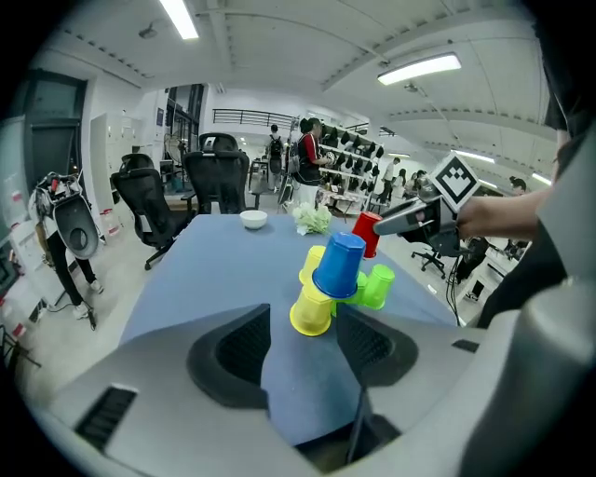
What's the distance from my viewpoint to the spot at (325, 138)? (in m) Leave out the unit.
2.318
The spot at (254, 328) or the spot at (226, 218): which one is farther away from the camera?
spot at (226, 218)
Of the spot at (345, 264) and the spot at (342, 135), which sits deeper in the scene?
spot at (342, 135)
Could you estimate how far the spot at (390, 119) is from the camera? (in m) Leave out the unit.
2.718
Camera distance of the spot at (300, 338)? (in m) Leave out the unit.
0.198
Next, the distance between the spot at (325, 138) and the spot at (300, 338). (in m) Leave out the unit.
2.973
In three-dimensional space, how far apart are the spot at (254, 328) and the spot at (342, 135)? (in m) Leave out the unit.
3.166
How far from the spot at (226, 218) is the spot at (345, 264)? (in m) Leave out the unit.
0.552
